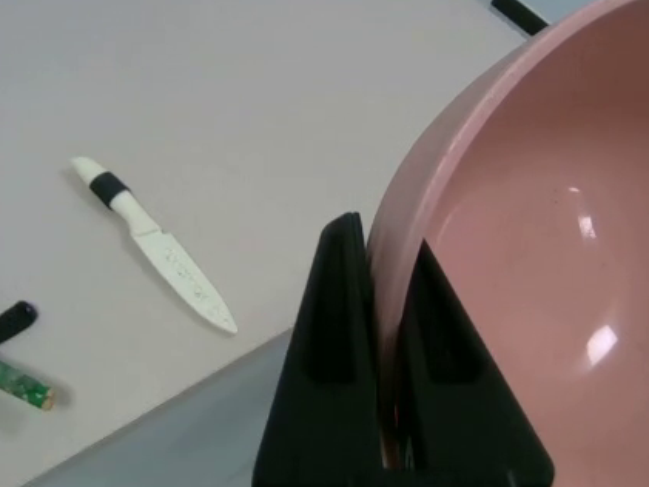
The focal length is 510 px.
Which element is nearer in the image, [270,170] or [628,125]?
[628,125]

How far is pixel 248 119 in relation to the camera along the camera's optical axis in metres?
0.493

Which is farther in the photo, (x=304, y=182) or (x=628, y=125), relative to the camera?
(x=304, y=182)

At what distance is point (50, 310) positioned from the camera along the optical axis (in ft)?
1.123

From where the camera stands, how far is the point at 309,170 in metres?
0.469

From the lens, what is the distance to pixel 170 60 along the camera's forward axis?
0.520 meters

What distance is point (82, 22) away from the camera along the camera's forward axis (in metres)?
0.528

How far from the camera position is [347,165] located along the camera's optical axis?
484 millimetres

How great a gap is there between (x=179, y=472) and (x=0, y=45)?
426 mm

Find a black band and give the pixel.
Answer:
[108, 188]

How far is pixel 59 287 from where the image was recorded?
35.3cm

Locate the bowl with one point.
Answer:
[617, 258]

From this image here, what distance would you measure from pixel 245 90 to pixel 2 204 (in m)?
0.246

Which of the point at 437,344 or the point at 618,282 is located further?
the point at 618,282

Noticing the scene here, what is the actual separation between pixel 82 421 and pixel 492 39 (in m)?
0.666

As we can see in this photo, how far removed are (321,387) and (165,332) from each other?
29.9 cm

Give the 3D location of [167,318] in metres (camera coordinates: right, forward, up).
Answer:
(-0.111, 0.356, -0.053)

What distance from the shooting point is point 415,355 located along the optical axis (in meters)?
0.078

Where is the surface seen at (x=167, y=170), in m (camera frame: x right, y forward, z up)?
(-0.134, 0.434, 0.062)
